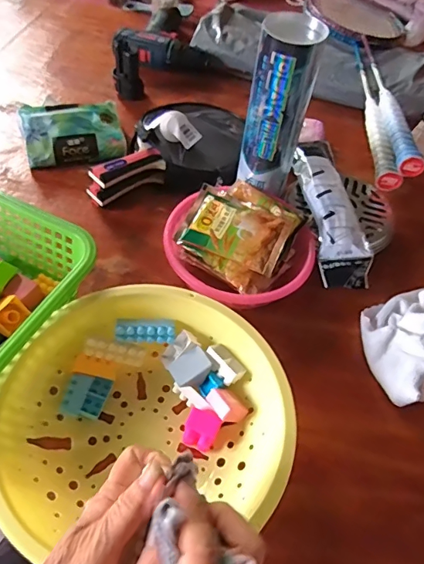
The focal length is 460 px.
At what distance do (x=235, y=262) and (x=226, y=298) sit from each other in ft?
0.134

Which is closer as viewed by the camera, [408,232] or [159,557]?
[159,557]

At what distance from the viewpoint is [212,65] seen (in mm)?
799

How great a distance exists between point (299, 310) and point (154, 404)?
0.202 metres

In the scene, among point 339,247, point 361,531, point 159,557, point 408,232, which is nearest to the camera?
point 159,557

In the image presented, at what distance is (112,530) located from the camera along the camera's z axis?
9.98 inches

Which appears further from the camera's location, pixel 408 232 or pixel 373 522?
pixel 408 232

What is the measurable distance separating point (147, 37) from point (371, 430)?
2.369 feet

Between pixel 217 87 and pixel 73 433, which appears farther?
pixel 217 87

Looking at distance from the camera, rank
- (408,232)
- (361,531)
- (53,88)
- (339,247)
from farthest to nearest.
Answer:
(53,88)
(408,232)
(339,247)
(361,531)

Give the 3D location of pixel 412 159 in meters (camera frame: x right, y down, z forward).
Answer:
(0.250, -0.154, 0.580)

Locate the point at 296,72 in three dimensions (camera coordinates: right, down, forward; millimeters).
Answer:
(85, -211, 467)

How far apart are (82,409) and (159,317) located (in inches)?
4.49

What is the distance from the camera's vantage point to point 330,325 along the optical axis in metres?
0.525

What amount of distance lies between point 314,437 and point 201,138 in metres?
0.404

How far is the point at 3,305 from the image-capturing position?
45.7 cm

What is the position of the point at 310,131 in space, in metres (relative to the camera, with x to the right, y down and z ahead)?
(0.147, -0.225, 0.692)

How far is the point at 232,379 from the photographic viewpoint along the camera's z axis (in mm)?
437

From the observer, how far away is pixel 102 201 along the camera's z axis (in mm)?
593

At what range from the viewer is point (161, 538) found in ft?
0.804

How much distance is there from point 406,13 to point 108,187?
820mm

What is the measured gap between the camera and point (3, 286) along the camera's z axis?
18.69 inches

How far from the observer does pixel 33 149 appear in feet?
2.028
